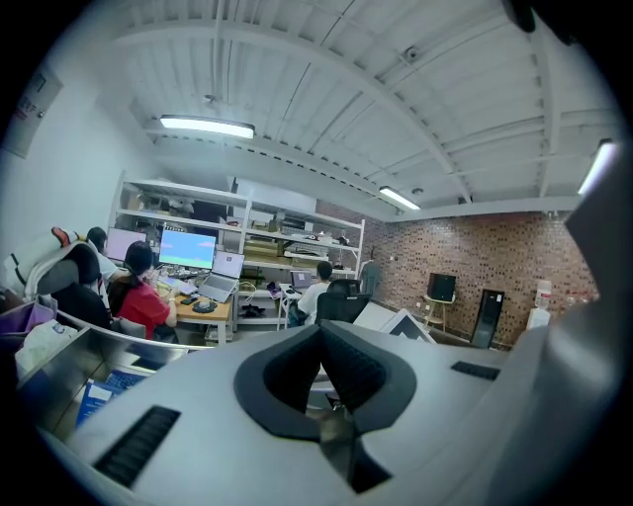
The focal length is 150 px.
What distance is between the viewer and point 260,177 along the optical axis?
244.4cm

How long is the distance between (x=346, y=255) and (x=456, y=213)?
3.424 meters

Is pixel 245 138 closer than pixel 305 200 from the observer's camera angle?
Yes

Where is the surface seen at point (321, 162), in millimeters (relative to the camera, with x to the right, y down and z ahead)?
(43, -1527, 2379)

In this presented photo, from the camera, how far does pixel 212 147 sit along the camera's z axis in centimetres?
193.5

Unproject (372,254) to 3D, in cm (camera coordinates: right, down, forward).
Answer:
(167.3, 13.9, 456.5)

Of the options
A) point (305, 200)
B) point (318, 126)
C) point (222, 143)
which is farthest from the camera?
point (305, 200)

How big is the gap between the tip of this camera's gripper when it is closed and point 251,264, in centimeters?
193.7

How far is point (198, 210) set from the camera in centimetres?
297.8

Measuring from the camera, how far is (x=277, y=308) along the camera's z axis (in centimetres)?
234.0

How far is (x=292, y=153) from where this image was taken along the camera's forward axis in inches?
84.41

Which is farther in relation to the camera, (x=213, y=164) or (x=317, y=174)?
(x=317, y=174)

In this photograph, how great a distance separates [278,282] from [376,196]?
9.270 feet

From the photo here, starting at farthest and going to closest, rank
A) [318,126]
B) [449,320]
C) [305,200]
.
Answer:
[305,200] > [449,320] > [318,126]

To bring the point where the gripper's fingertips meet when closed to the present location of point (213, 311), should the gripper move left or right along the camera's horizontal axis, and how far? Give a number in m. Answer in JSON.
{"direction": "left", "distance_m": 0.752}

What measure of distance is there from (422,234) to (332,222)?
2378 millimetres

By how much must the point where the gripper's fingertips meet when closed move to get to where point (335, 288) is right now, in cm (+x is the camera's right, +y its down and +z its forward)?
(12.8, 26.2, 109.9)

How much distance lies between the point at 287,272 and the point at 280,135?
2.117 m

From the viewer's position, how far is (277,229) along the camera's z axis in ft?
7.060

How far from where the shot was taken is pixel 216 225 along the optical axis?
1.626m

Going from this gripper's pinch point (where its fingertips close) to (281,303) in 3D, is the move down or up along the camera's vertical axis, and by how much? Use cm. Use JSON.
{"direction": "down", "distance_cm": 67.4}

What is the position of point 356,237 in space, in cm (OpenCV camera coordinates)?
(126.8, -42.6, 499.9)

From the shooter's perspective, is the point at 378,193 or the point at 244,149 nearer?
the point at 244,149

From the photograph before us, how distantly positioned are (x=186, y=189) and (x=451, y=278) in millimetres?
4380

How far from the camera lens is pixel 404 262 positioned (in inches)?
141.70

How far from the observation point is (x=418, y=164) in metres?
1.980

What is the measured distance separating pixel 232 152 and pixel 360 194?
2.841 metres
